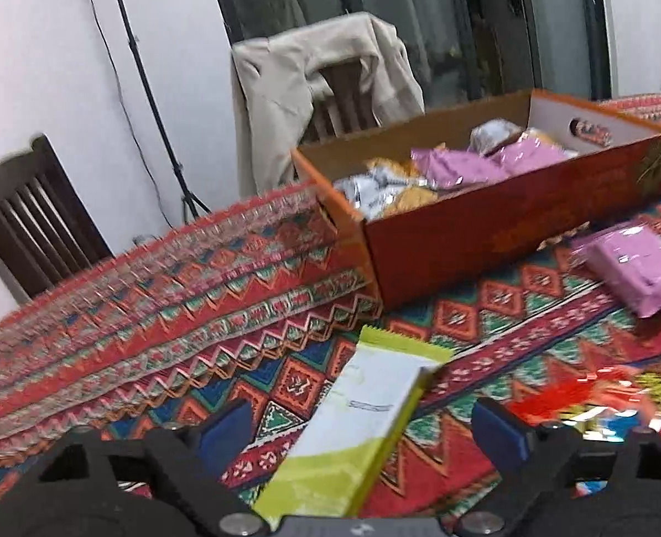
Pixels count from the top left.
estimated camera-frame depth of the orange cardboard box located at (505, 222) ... 26.3 centimeters
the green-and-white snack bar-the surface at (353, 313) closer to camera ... the green-and-white snack bar
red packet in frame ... yes
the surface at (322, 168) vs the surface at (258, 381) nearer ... the surface at (258, 381)
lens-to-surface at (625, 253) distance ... 22.5 centimeters
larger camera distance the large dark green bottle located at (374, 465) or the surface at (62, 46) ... not in this picture
